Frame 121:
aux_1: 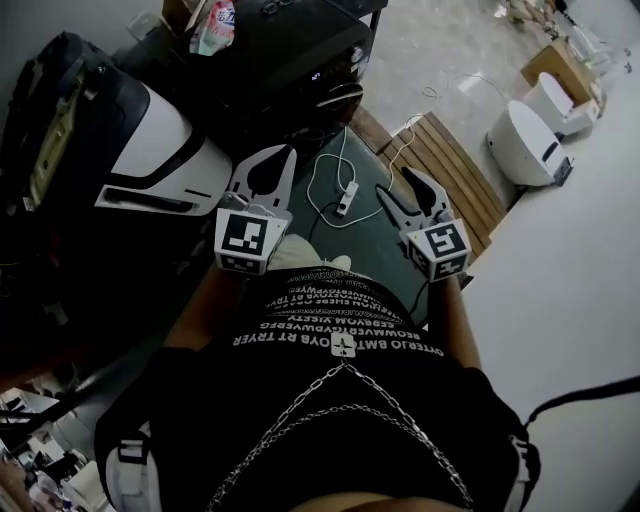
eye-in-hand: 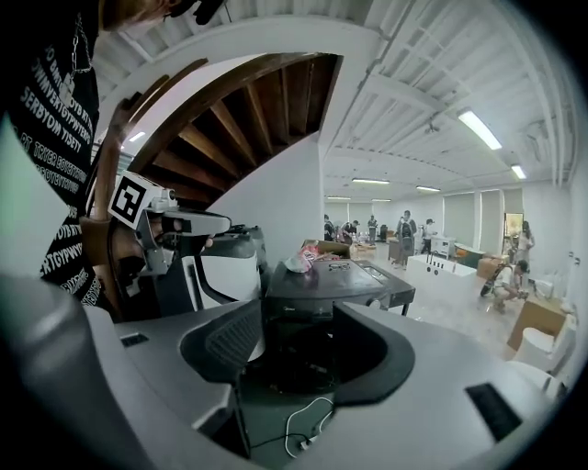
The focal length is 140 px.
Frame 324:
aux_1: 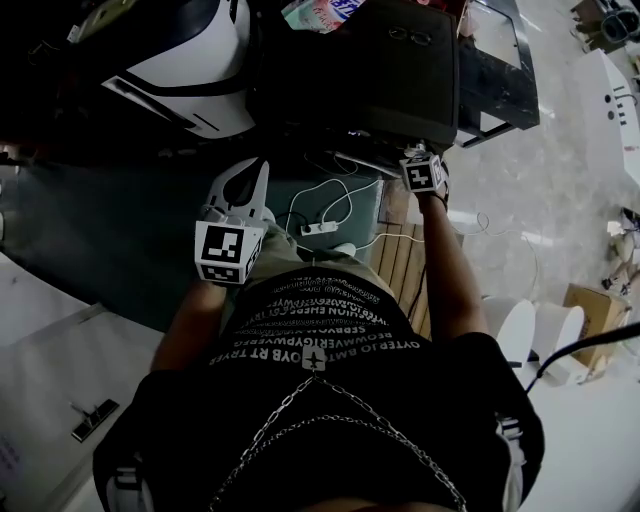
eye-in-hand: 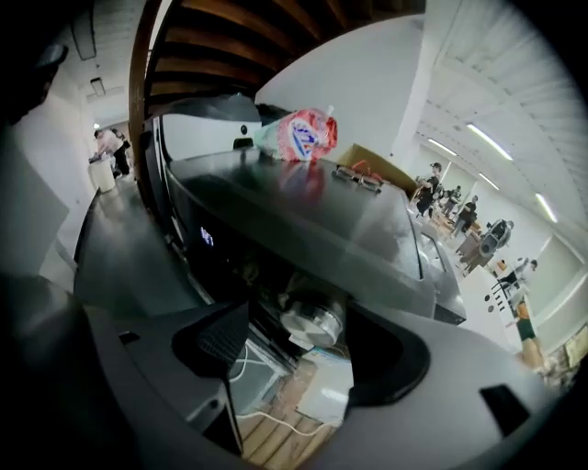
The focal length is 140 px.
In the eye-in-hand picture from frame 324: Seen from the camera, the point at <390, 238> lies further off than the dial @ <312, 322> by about 2 centimetres.
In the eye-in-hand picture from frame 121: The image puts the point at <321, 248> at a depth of 162 centimetres.
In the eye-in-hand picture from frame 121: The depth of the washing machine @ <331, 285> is 69 centimetres.
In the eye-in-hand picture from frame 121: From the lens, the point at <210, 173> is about 143 centimetres away.
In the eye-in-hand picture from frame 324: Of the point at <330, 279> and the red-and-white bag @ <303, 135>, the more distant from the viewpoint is the red-and-white bag @ <303, 135>.
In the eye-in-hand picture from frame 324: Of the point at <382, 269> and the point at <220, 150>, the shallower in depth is the point at <382, 269>.
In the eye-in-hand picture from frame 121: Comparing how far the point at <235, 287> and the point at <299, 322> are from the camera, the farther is the point at <235, 287>.
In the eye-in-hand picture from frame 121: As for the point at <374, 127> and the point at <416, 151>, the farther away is the point at <416, 151>.
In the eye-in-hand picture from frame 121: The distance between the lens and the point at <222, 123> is 82 centimetres.
